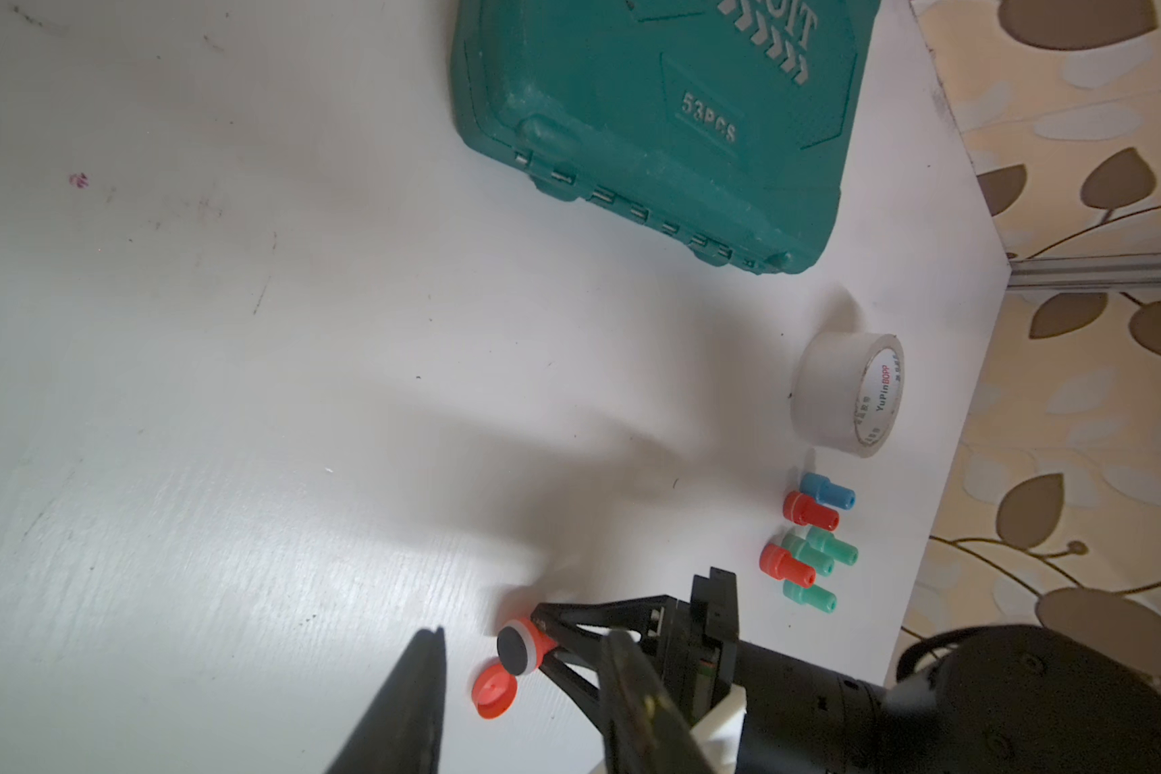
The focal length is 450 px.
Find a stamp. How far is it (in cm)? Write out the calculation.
Location: (520, 646)
Edges: (502, 628), (539, 664)
Apparent size = sqrt((539 - 502)^2 + (664 - 628)^2) = 52 px
True size ≈ 2.7 cm
Distance = focal length * true size / apparent size = 450 * 2.7 / 52 = 23.4 cm
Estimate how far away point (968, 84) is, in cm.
45.8
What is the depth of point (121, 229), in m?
0.150
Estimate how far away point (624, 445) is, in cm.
28.9
